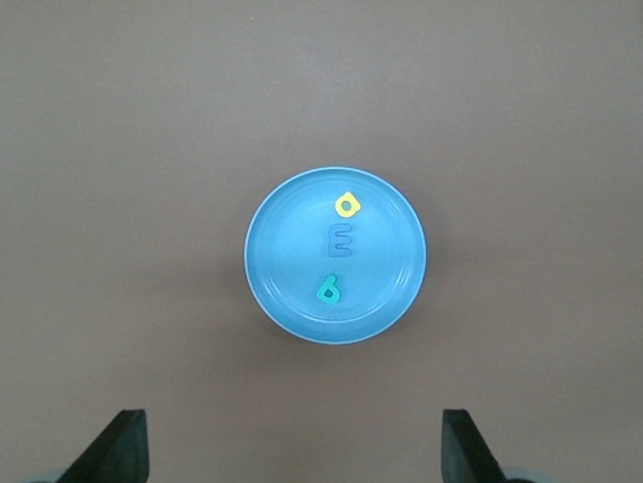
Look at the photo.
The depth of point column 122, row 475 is 13 cm.
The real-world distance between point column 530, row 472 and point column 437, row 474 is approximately 12 cm.
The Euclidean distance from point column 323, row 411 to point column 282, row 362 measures 8 cm.
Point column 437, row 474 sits 62 cm from the camera.
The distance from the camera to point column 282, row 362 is 59 cm.
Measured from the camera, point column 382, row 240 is 56 cm away.
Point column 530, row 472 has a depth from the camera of 62 cm.
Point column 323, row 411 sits 60 cm from the camera.
